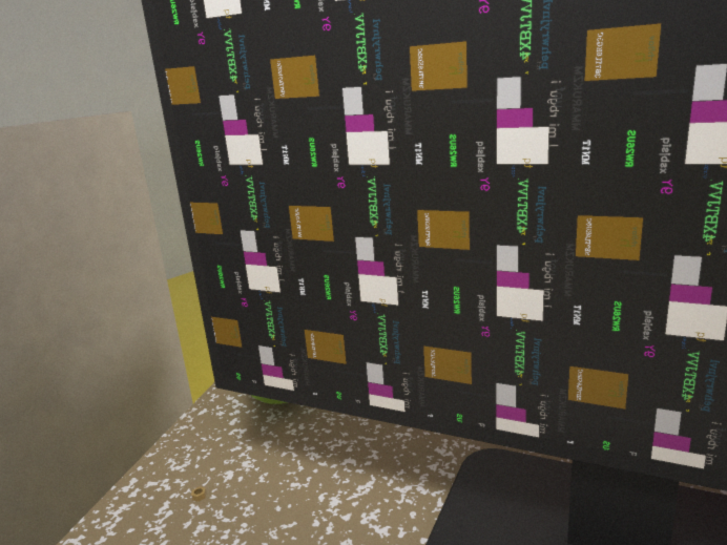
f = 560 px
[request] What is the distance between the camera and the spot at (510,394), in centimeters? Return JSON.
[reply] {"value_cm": 31.5}
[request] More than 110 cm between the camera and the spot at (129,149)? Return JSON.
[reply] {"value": false}
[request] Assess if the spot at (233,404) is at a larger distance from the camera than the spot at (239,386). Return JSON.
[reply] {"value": true}
